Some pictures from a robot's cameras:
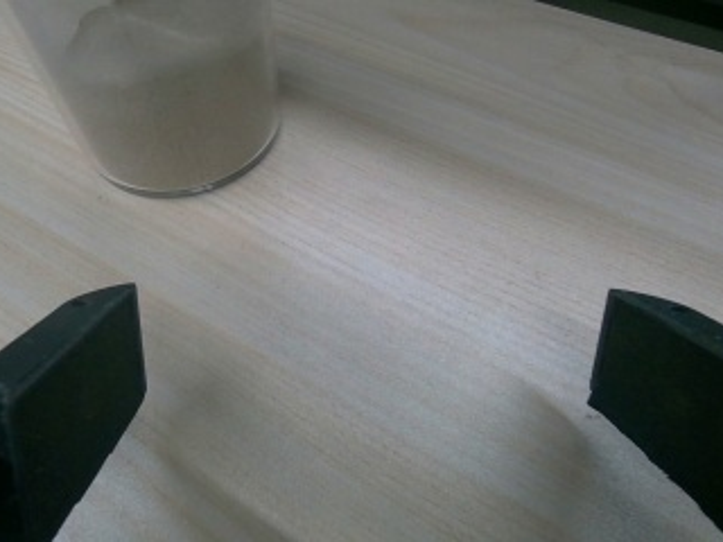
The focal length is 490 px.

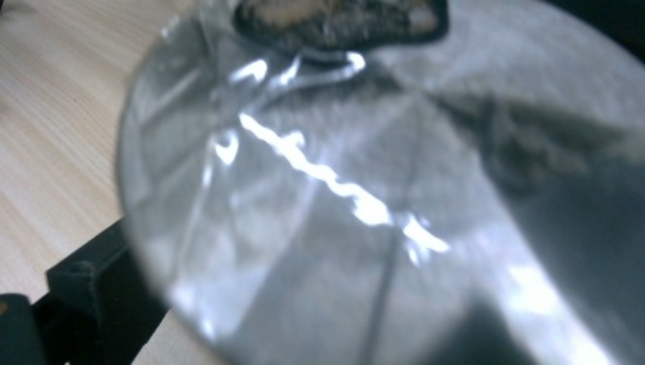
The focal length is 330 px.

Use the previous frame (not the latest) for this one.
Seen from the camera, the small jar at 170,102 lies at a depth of 13.3 centimetres.
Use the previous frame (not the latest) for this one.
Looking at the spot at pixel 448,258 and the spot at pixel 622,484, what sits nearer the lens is the spot at pixel 622,484.
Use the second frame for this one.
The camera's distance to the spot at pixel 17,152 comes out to 17.6 centimetres.
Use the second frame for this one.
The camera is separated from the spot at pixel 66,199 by 16.6 centimetres.
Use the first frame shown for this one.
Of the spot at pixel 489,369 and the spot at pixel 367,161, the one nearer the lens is the spot at pixel 489,369.
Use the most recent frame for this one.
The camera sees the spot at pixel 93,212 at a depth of 16.3 centimetres.
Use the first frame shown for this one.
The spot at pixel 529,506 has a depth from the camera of 11.7 centimetres.
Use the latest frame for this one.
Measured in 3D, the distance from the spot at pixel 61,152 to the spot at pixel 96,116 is 2.8 centimetres.
